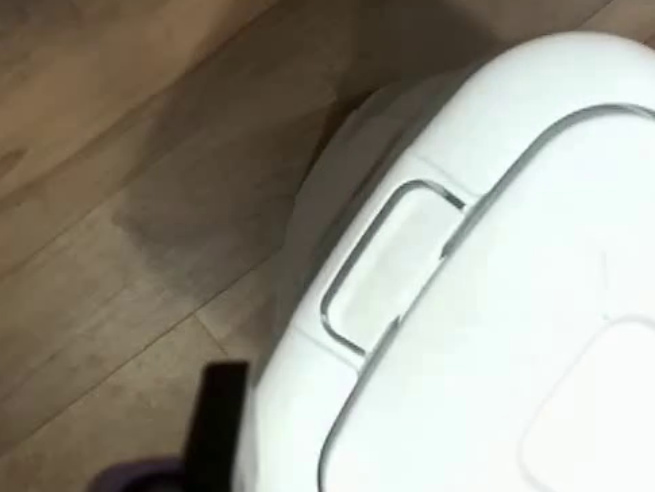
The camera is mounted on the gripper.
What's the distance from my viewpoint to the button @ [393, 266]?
It's 454 mm away.
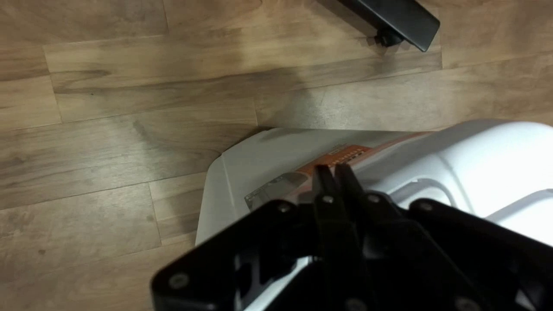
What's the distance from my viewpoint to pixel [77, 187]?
It's 697 mm away.
